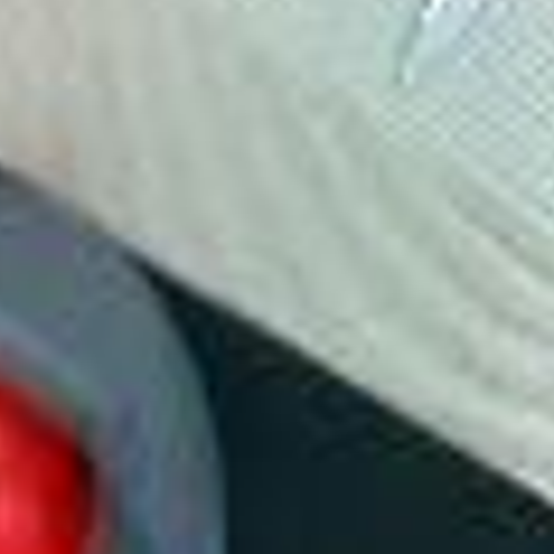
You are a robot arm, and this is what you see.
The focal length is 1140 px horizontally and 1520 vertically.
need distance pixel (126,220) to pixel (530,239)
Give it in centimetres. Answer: 8.6 cm
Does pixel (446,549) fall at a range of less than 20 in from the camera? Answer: yes
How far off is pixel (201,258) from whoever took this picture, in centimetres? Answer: 24.4 cm
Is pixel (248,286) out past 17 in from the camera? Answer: no
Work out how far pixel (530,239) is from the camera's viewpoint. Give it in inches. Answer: 9.6 in
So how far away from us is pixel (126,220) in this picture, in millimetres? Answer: 243 mm
